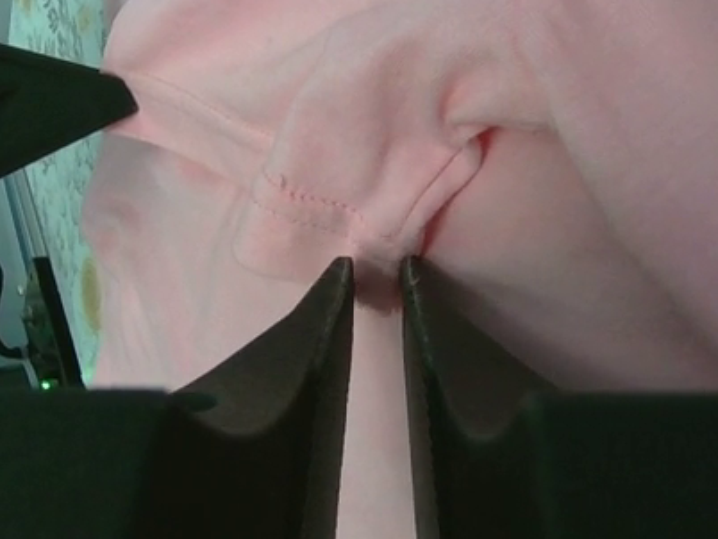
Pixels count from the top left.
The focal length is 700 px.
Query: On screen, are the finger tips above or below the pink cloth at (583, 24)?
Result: Below.
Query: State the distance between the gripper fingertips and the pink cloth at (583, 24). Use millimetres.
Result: Approximately 67 millimeters.
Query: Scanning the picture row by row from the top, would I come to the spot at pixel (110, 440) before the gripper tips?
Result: No.
